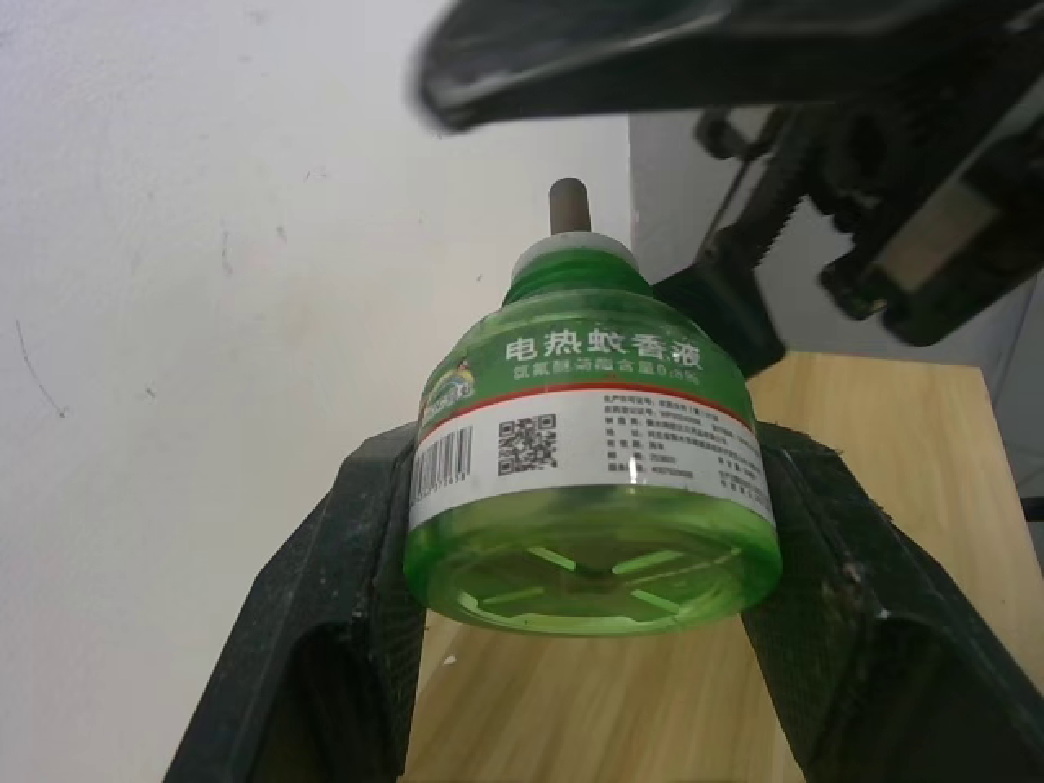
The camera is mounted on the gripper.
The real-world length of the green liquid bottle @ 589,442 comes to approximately 5.6 cm.
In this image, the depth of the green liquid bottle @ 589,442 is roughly 6.1 cm.
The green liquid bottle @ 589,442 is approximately 3.9 cm in width.
